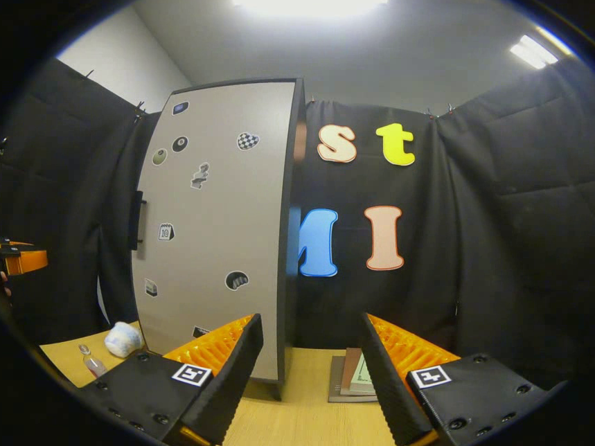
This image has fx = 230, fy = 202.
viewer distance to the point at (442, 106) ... 997mm
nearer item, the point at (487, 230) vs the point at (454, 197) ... the point at (487, 230)
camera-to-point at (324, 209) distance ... 947mm
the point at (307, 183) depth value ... 984mm
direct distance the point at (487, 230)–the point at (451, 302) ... 355mm
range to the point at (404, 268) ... 824mm
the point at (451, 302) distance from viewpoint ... 663mm
